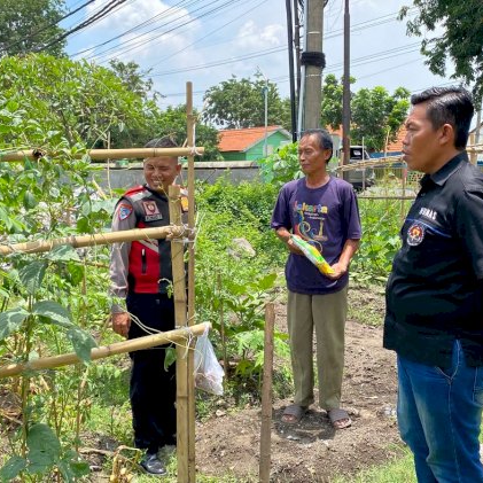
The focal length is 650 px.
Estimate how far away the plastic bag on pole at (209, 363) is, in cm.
267.8
